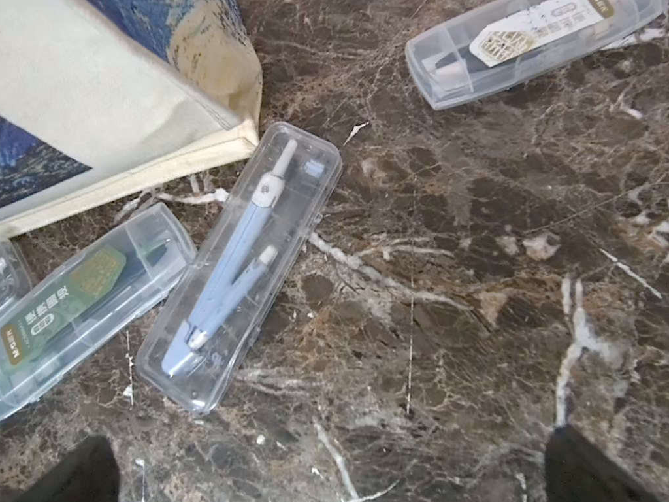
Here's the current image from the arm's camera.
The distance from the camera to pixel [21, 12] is 11.8 centimetres.
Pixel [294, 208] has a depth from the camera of 22.6 centimetres.
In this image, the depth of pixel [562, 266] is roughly 21.1 centimetres.
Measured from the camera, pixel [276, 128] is 23.5 centimetres away.
